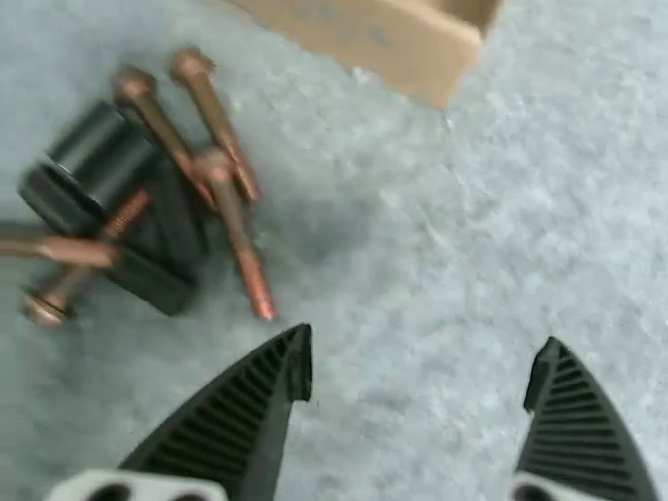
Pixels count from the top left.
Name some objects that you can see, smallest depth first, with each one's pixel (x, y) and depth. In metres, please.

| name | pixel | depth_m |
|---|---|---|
| copper bolt | [17, 243] | 0.192 |
| copper bolt | [49, 308] | 0.192 |
| black cylinder | [169, 292] | 0.194 |
| cardboard box | [421, 49] | 0.196 |
| black cylinder | [54, 200] | 0.197 |
| black cylinder | [108, 182] | 0.201 |
| black cylinder | [174, 201] | 0.202 |
| copper bolt | [215, 165] | 0.202 |
| black cylinder | [95, 132] | 0.204 |
| copper bolt | [135, 87] | 0.211 |
| copper bolt | [190, 68] | 0.213 |

